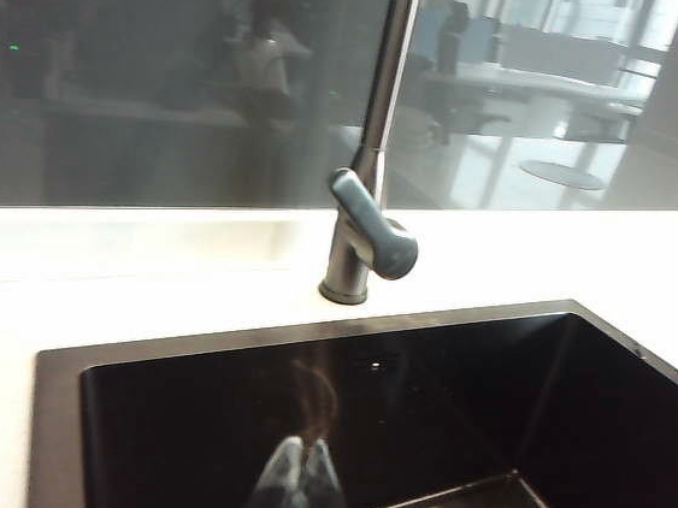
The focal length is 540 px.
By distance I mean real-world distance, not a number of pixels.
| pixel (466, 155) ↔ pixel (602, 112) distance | 204mm |
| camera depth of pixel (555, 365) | 565mm |
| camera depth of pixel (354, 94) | 527mm |
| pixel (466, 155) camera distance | 616mm |
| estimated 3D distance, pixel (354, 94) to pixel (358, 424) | 310mm |
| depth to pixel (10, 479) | 281mm |
